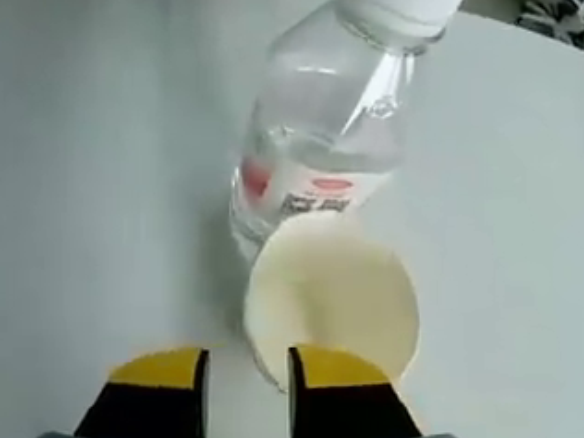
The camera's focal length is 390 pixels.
<question>Between the point at column 217, row 368 and the point at column 398, row 213, what's closest to the camera? Answer in a sentence.</question>
<answer>Of the point at column 217, row 368 and the point at column 398, row 213, the one in front from the camera's view is the point at column 217, row 368.</answer>
<question>Taking 5 inches as the threshold, is the point at column 453, row 274 beyond it from the camera? Write 1 for yes and 0 for no.</question>
<answer>1</answer>
<question>what is distance of the point at column 505, row 71 to the camera
Answer in a sentence.</question>
<answer>The point at column 505, row 71 lies at roughly 15.2 inches from the camera.</answer>
<question>depth of the point at column 490, row 47
Answer in a sentence.</question>
<answer>The point at column 490, row 47 is at a depth of 15.7 inches.</answer>
<question>Estimate the camera's range to the point at column 137, row 85. Answer in a sentence.</question>
<answer>The depth of the point at column 137, row 85 is 9.7 inches.</answer>
<question>Tell me how far it is between the point at column 137, row 85 and the point at column 453, row 274. Answer in a sentence.</question>
<answer>distance from the point at column 137, row 85 to the point at column 453, row 274 is roughly 10.1 inches</answer>
<question>i need the depth for the point at column 535, row 82
Answer in a sentence.</question>
<answer>The estimated depth of the point at column 535, row 82 from the camera is 15.7 inches.</answer>
